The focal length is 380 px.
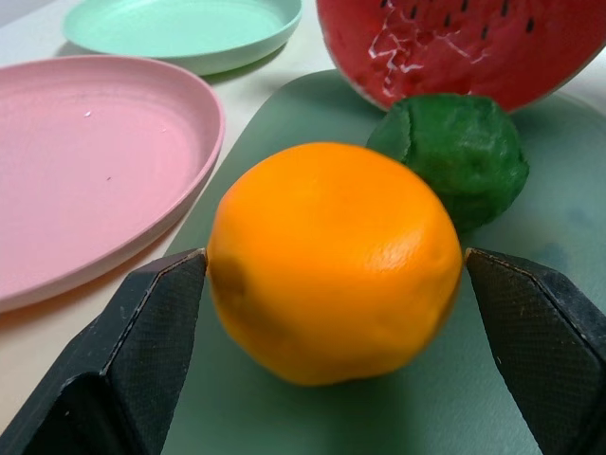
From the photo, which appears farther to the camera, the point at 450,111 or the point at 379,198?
the point at 450,111

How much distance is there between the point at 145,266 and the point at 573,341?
8.4 centimetres

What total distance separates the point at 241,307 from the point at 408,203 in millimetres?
49

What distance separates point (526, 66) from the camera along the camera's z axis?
18.2cm

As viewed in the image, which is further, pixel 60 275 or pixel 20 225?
pixel 20 225

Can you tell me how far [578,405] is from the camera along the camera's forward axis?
6.2cm

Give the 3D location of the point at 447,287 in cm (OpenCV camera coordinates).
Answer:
(3.6, 1.5, 9.3)

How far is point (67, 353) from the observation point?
60 millimetres

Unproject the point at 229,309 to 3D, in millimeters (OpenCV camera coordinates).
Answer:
(-19, 21, 96)

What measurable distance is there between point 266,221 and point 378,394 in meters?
0.07

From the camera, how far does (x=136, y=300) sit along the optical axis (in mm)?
68

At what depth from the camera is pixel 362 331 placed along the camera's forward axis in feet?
0.27

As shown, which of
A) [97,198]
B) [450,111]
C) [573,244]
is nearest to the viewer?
[450,111]

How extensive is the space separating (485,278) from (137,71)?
0.25 m

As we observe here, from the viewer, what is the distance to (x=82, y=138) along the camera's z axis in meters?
0.22

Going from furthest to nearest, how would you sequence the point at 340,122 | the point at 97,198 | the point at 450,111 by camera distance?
1. the point at 340,122
2. the point at 97,198
3. the point at 450,111

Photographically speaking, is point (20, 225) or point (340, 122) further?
point (340, 122)

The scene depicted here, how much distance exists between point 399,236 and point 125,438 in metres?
0.07

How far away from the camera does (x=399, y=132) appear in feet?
0.44

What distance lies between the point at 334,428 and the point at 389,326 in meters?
0.05

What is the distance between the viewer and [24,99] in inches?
9.64

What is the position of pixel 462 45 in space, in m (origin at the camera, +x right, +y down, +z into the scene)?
(0.084, -0.096, 0.195)

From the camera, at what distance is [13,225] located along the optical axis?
176mm
